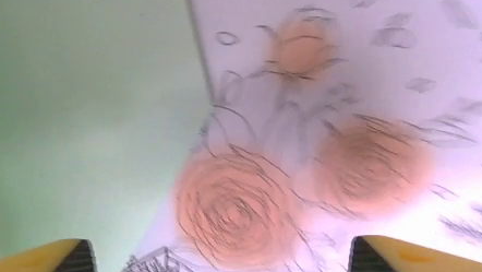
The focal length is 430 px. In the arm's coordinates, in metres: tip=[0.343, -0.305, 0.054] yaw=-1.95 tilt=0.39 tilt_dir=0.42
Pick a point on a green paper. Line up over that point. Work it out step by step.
Green paper: pixel (46, 55)
Where the gripper would land: (255, 190)
Gap right in the image ~ -0.071 m
Gap up in the image ~ 0.041 m
Image right, in the arm's axes = (cos(yaw), sin(yaw)) = (cos(-1.95), sin(-1.95)) = (-0.370, -0.929)
Image up, in the arm's axes = (-sin(yaw), cos(yaw)) = (0.929, -0.370)
Move = gap right * image right + gap up * image up = -0.071 * (-0.370, -0.929) + 0.041 * (0.929, -0.370) = (0.064, 0.051) m
Target = tip + move = (0.343, -0.305) + (0.064, 0.051) = (0.407, -0.254) m
Distance to move = sqrt(0.064**2 + 0.051**2) = 0.082 m
Lined up to begin with (within 0.02 m)? 0.082 >= 0.02, so no
